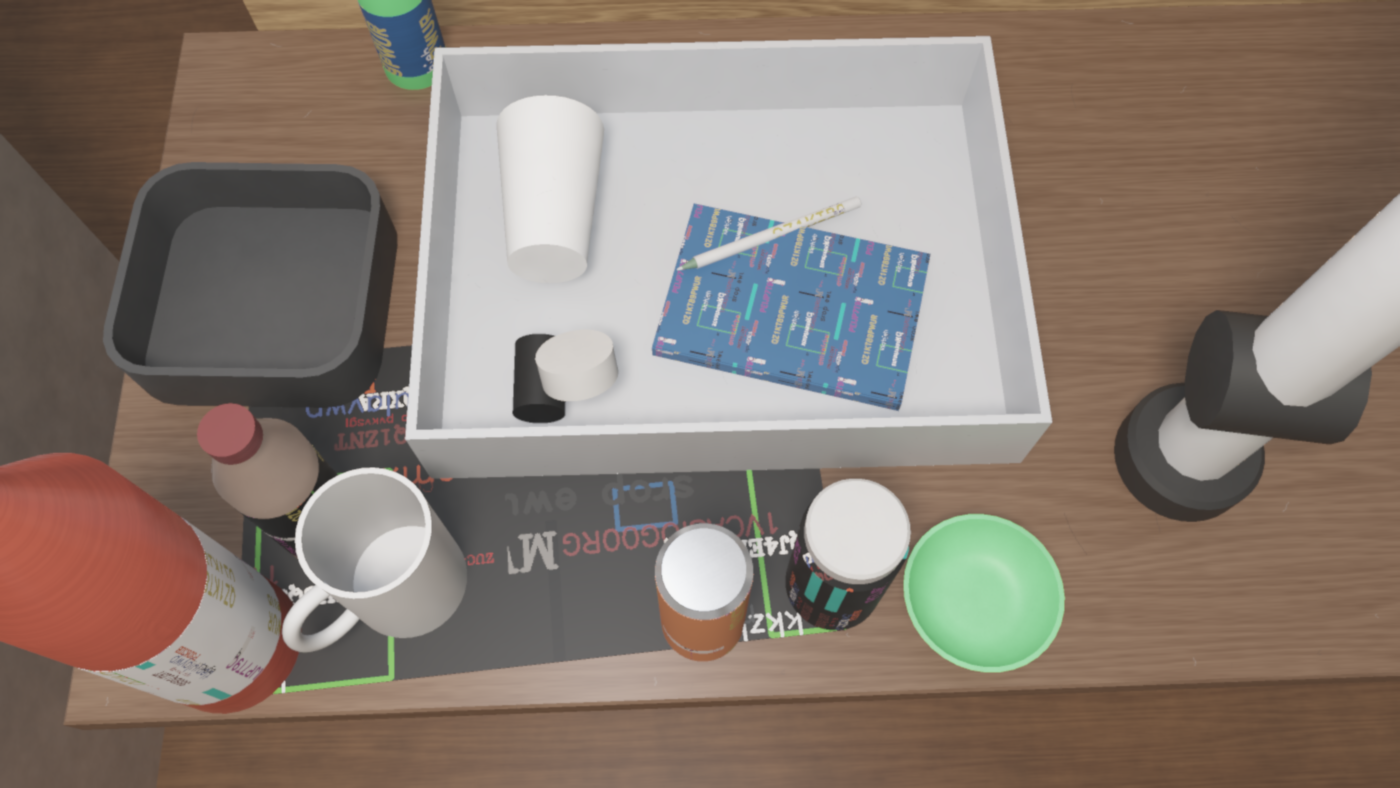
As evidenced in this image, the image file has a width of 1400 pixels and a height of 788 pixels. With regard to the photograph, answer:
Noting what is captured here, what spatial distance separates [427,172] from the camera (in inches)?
30.89

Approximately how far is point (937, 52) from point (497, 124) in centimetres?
32.3

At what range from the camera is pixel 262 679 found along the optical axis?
2.281 ft

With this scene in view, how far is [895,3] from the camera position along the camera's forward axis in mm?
1124

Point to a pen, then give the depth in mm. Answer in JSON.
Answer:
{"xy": [772, 233], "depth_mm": 830}

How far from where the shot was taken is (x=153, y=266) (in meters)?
0.818

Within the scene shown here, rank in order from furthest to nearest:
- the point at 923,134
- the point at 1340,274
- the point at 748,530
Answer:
1. the point at 923,134
2. the point at 748,530
3. the point at 1340,274

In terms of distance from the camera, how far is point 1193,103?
90.2 centimetres

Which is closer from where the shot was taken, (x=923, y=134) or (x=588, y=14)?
(x=923, y=134)

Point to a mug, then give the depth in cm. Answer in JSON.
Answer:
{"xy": [370, 553], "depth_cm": 75.3}

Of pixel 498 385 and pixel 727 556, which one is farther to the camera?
pixel 498 385

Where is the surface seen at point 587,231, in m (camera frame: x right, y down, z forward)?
(-0.078, -0.112, 0.796)

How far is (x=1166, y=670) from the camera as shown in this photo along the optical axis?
73.1 centimetres

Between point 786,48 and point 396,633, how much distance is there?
19.06 inches

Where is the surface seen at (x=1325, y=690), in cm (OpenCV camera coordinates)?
(74.4, 35.3, 136.9)

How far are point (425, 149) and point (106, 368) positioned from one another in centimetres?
57.8

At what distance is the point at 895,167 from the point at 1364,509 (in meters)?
0.401

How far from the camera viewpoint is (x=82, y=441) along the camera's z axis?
1183 millimetres

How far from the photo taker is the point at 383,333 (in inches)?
32.06
